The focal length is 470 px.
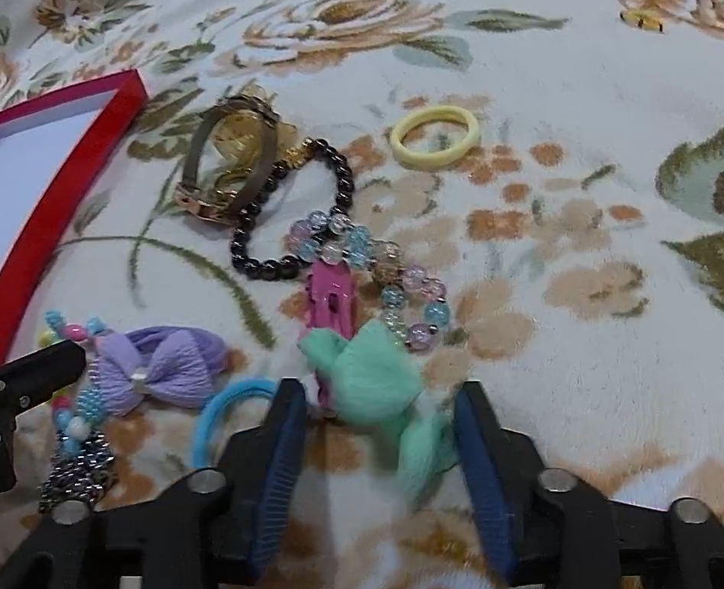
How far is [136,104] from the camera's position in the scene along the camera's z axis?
0.954 feet

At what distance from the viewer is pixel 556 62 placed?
209 millimetres

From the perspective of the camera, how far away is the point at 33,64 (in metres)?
0.431

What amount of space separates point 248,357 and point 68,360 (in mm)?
79

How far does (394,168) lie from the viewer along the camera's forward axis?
195 millimetres

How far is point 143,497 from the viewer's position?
5.15 inches

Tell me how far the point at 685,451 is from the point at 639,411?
1.8 cm

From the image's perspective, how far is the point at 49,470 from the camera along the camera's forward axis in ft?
0.493

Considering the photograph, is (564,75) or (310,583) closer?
(310,583)

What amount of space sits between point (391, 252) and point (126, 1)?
20.58 inches

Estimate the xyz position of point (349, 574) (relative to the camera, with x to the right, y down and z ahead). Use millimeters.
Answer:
(-4, 70, 103)

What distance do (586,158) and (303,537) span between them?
0.171m

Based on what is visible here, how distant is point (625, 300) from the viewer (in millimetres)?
132

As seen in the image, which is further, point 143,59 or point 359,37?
point 143,59

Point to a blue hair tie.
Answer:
(234, 412)

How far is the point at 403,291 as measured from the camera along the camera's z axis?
15.8cm

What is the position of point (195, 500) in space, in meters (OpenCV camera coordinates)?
(-0.029, 0.036, 0.072)

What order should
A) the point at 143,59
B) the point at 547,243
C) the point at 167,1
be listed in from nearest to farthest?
the point at 547,243 → the point at 143,59 → the point at 167,1

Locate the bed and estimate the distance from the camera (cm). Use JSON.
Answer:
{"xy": [596, 69], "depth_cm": 20.0}

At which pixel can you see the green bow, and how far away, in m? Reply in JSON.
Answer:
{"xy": [382, 381], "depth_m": 0.106}
